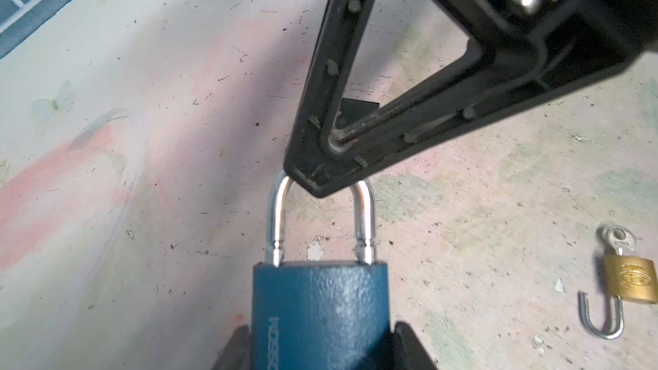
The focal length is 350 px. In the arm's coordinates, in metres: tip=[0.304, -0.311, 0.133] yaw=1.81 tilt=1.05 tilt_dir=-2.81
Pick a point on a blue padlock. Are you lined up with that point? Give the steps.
Blue padlock: at (320, 335)
Going straight down, the gripper lands at: (316, 339)
Offset right in the image ≈ 0.004 m
Offset up in the image ≈ 0.000 m
Image right, in the arm's axes = (cos(yaw), sin(yaw)) = (cos(1.81), sin(1.81)) = (-0.237, 0.972)
Image up, in the arm's axes = (-sin(yaw), cos(yaw)) = (-0.972, -0.237)
Move = offset right × image right + offset up × image up = 0.004 × (-0.237, 0.972) + 0.000 × (-0.972, -0.237) = (-0.001, 0.004) m
New position = tip + move = (0.304, -0.311) + (-0.001, 0.004) = (0.303, -0.307) m
Length of the move = √((-0.001)² + 0.004²) = 0.004 m
Lined up (within 0.02 m)? 0.004 < 0.02, so yes
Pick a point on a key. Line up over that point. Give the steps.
Key: at (615, 238)
Going straight down, the gripper lands at: (316, 339)
Offset right in the image ≈ 0.153 m
Offset up in the image ≈ 0.051 m
Image right, in the arm's axes = (cos(yaw), sin(yaw)) = (cos(1.81), sin(1.81)) = (-0.237, 0.972)
Image up, in the arm's axes = (-sin(yaw), cos(yaw)) = (-0.972, -0.237)
Move = offset right × image right + offset up × image up = 0.153 × (-0.237, 0.972) + 0.051 × (-0.972, -0.237) = (-0.086, 0.137) m
New position = tip + move = (0.304, -0.311) + (-0.086, 0.137) = (0.218, -0.174) m
Length of the move = √((-0.086)² + 0.137²) = 0.162 m
Lined up before the move (within 0.02 m)? 0.162 ≥ 0.02, so no
